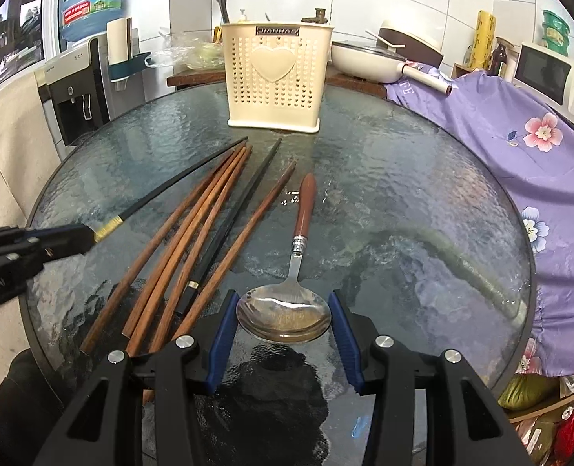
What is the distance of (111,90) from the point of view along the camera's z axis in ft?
1.905

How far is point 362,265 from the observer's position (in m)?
0.174

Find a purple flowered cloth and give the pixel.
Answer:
[499,136]

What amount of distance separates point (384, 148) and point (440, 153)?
12.3 cm

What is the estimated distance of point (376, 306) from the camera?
15.0cm

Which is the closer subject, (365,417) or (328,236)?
(365,417)

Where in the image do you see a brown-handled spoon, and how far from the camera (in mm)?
[283,313], 112 mm

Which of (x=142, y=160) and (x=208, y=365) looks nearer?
(x=208, y=365)

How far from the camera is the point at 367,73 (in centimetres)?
65.9

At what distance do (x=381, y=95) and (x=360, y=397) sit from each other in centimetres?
85.6

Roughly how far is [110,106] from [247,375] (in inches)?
37.87

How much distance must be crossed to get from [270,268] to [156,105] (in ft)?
1.637

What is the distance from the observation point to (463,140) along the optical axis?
1.786 feet

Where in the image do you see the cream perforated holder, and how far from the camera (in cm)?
[276, 77], 26.7 cm

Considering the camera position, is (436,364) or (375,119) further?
(375,119)

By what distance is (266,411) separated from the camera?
0.336ft

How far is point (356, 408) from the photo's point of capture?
104 millimetres

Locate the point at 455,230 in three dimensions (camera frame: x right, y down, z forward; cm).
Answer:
(17.6, -0.2, 20.8)

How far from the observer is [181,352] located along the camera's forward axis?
0.229 ft

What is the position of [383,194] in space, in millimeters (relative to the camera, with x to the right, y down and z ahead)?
(101, -40, 236)

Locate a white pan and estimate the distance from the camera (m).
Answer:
[366,62], 0.620 m
